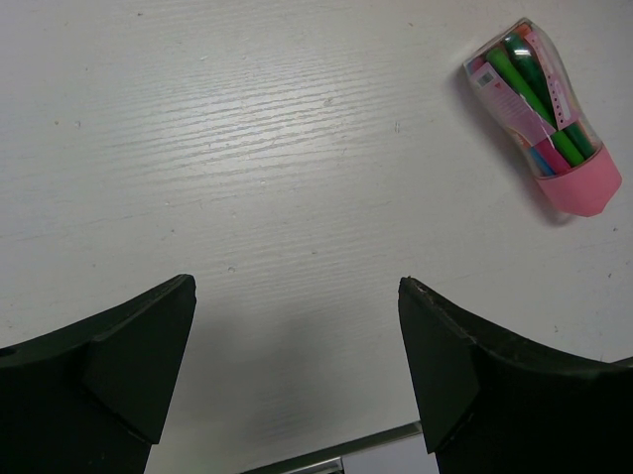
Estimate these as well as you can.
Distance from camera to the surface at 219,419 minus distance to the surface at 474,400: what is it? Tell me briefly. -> By about 170 mm.
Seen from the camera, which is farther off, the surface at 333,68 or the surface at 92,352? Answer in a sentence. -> The surface at 333,68 is the farther one.
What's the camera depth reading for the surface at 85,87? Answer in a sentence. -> The camera is 226 mm from the surface at 85,87.
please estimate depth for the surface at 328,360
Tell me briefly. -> Around 260 mm.
